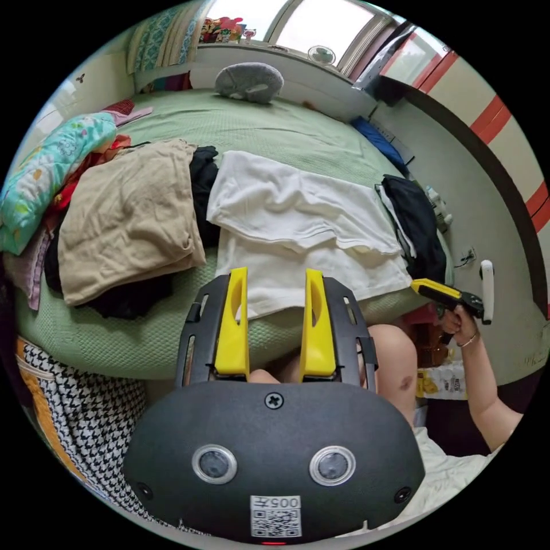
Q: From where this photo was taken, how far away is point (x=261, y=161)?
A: approx. 35.6 centimetres
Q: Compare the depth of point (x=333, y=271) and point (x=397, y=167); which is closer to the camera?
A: point (x=333, y=271)
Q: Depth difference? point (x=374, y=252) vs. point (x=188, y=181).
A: approx. 20.9 centimetres
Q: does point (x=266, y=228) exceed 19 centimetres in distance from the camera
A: yep
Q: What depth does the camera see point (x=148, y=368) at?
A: approx. 22.3 centimetres
